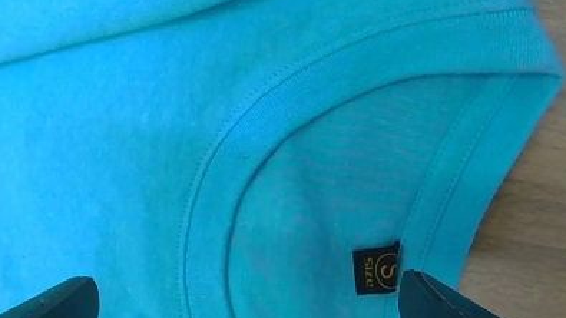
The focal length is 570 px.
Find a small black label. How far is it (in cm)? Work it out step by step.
Location: (376, 262)
Edges: (376, 249), (379, 292)
Span in pixels = √((379 − 376)² + (292 − 249)²) = 43 px
Physical span ≈ 1.5 cm
Depth = focal length × physical span / span in pixels = 570 × 1.5 / 43 = 19.9 cm
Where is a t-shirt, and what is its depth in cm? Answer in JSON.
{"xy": [240, 96], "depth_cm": 19.9}
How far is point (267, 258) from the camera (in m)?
0.214
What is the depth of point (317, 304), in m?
0.214
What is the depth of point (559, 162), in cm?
18.0
